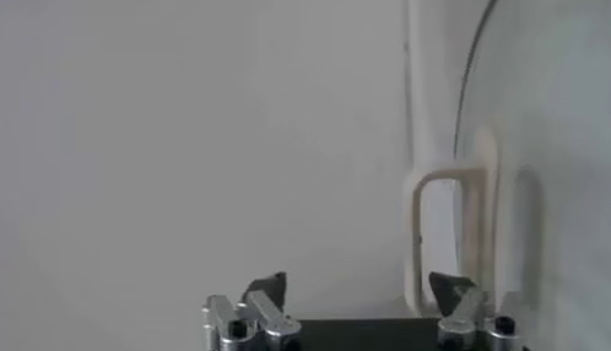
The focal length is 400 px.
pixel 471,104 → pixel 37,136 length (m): 0.655
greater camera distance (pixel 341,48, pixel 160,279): pixel 160,279
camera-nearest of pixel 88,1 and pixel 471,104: pixel 471,104
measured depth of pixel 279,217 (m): 0.651
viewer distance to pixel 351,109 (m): 0.608
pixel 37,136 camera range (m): 0.665
